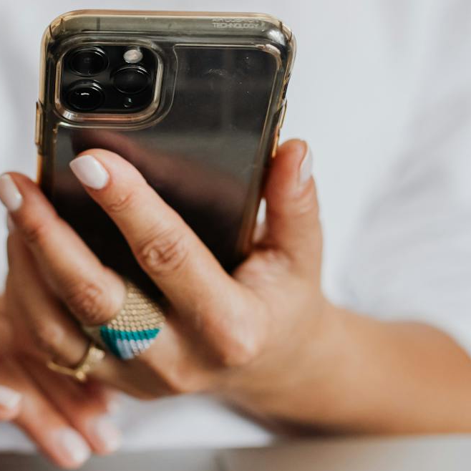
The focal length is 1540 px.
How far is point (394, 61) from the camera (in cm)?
71.4
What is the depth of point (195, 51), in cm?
46.5
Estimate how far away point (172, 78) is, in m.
0.47
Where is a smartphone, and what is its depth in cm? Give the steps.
Location: (166, 117)
Edge pixels: (39, 101), (278, 134)
Apparent span = √((278 - 39)² + (134 - 101)²) = 241 px
True span ≈ 7.5 cm
Depth = focal length × true span / apparent span = 1540 × 7.5 / 241 = 47.9 cm
